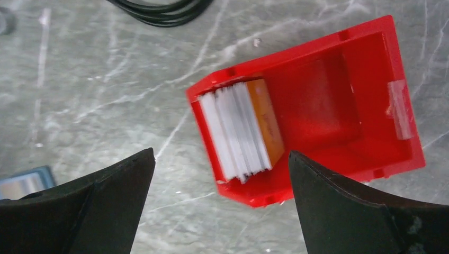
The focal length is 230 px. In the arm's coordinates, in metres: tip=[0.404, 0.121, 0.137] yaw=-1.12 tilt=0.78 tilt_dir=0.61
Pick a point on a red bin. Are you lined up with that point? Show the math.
Red bin: at (334, 78)
Spot straight below the gripper: (234, 138)
Gap right in the image ≈ 0.101 m
Gap up in the image ≈ 0.059 m
Image right, in the arm's axes = (cos(yaw), sin(yaw)) = (cos(-1.12), sin(-1.12)) = (0.436, -0.900)
Image up, in the arm's axes = (-sin(yaw), cos(yaw)) = (0.900, 0.436)
Move = gap right * image right + gap up * image up = 0.101 * (0.436, -0.900) + 0.059 * (0.900, 0.436) = (0.097, -0.065) m
Target = tip + move = (0.404, 0.121) + (0.097, -0.065) = (0.501, 0.056) m
Length of the move = sqrt(0.097^2 + (-0.065)^2) = 0.117 m
Lined up (within 0.02 m)? 0.117 >= 0.02, so no
